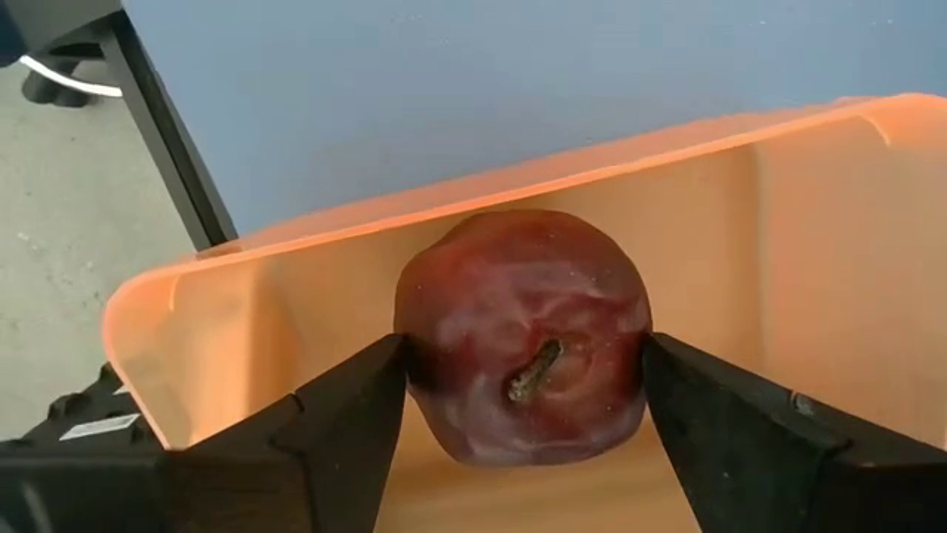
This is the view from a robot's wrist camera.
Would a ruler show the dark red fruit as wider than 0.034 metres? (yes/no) Yes
